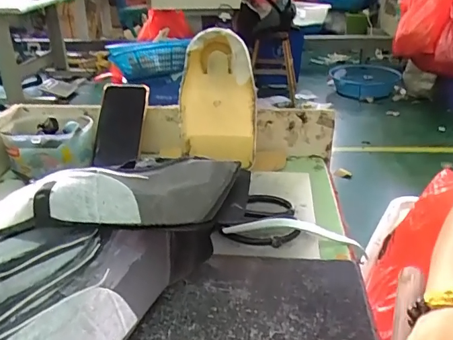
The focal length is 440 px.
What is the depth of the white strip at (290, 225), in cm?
51.7
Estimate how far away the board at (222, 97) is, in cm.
61.0
